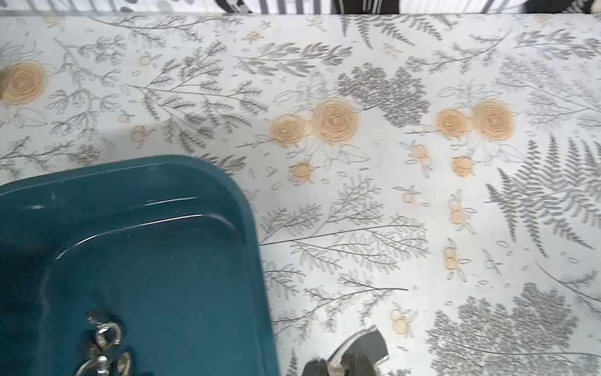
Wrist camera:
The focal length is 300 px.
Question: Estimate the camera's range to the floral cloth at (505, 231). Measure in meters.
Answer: 0.228

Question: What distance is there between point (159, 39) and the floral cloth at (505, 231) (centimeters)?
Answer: 33.8

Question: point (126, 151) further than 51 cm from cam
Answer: No.

